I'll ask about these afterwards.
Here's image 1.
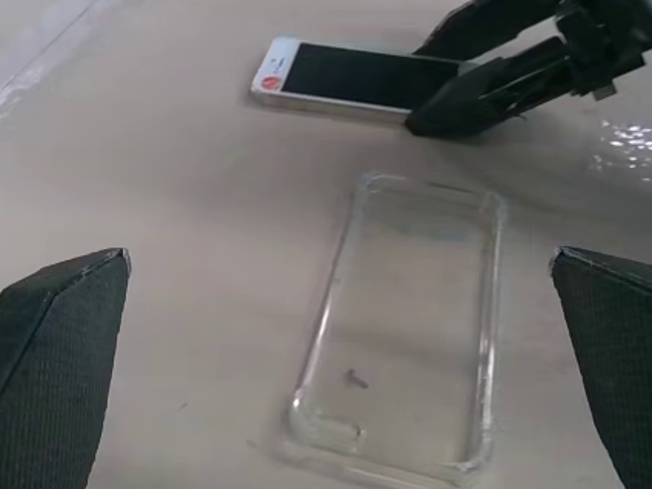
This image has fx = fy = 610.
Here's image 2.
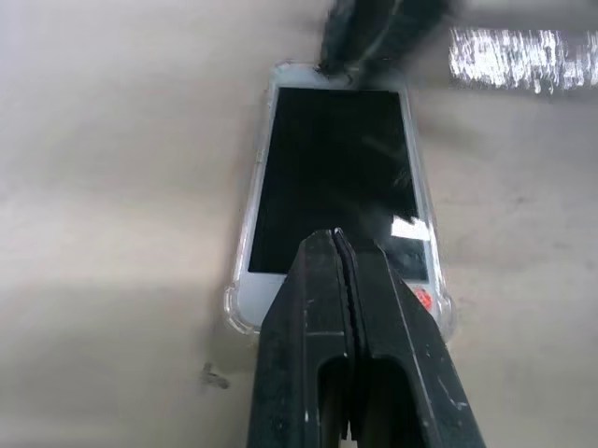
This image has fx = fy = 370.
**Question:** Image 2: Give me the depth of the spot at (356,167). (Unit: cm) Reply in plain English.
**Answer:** The estimated depth of the spot at (356,167) from the camera is 12.6 cm.

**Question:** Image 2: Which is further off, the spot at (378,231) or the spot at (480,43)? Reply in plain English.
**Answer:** Checking the spot at (378,231) against the spot at (480,43), the farther from the camera turns out to be the spot at (480,43).

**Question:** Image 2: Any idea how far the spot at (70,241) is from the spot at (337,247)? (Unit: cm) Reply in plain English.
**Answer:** The straight-line distance between the spot at (70,241) and the spot at (337,247) is 9.3 cm.

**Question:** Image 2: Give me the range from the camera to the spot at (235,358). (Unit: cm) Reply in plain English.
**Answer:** In camera coordinates, the spot at (235,358) has a depth of 9.7 cm.

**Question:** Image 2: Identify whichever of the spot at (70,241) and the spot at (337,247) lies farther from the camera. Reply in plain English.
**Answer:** For the spot at (70,241) versus the spot at (337,247), the deeper object is the spot at (70,241).

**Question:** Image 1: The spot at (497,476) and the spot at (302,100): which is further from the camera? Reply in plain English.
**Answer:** Between the spot at (302,100) and the spot at (497,476), the one that lies farther from the camera is the spot at (302,100).

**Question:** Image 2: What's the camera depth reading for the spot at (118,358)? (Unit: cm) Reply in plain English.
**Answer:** From the lens, the spot at (118,358) is about 9.8 cm away.

